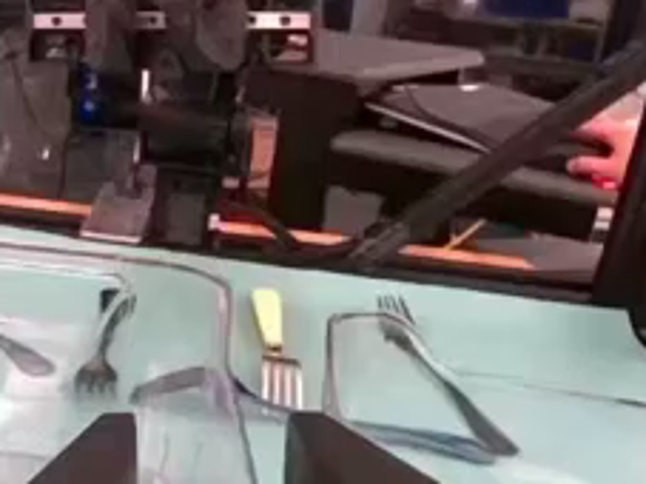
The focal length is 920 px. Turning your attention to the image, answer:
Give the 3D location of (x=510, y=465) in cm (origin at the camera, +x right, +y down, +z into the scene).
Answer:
(10.1, 12.5, 54.1)

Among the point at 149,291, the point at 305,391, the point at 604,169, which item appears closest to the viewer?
the point at 305,391

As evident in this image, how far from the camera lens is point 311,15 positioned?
0.582m

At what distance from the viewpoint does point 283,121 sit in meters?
1.168

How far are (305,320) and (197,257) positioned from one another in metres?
0.120

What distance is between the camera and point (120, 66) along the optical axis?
0.559 m

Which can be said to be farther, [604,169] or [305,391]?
[604,169]

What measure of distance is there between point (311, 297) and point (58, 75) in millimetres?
264

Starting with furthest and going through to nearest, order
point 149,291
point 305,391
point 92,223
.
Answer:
point 92,223 > point 149,291 > point 305,391

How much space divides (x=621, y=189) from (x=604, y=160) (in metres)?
0.295

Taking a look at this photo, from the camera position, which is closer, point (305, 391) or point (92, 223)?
point (305, 391)

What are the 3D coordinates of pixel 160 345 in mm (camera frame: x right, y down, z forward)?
(-108, 69, 602)

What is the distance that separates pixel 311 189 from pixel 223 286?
0.505 meters

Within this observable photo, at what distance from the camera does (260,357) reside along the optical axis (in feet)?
2.009

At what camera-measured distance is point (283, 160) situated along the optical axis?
118.3 cm

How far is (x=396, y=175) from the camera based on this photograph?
3.708 ft

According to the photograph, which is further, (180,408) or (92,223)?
(92,223)

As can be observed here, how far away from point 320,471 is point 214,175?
643 mm

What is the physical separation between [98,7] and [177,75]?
0.223ft

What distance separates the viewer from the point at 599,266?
82.9cm

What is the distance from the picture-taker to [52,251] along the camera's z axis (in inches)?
27.57

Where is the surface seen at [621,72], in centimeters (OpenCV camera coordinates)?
(21.9, -12.7, 76.9)

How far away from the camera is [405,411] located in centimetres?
57.9
